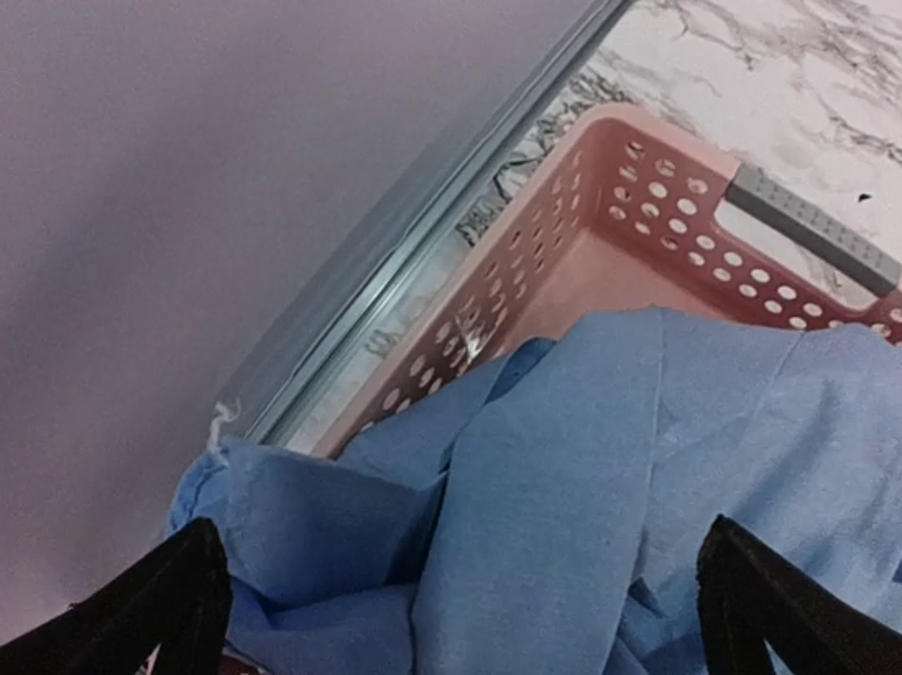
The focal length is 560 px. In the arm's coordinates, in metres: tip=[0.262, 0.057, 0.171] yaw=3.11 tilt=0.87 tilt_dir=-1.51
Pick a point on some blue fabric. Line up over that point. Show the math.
Blue fabric: pixel (515, 526)
Where the gripper would land: (478, 550)
Gap right in the picture ≈ 0.009 m
Gap up in the picture ≈ 0.006 m
Picture right, in the arm's axes = (cos(yaw), sin(yaw)) = (cos(3.11), sin(3.11)) = (-1.000, 0.032)
Picture up, in the arm's axes = (-sin(yaw), cos(yaw)) = (-0.032, -1.000)
Move = gap right × picture right + gap up × picture up = 0.009 × (-1.000, 0.032) + 0.006 × (-0.032, -1.000) = (-0.009, -0.006) m
Goal = tip + move = (0.262, 0.057) + (-0.009, -0.006) = (0.253, 0.051) m
Distance to move = √((-0.009)² + (-0.006)²) = 0.011 m
Lined up to begin with (within 0.02 m)? 0.011 < 0.02, so yes
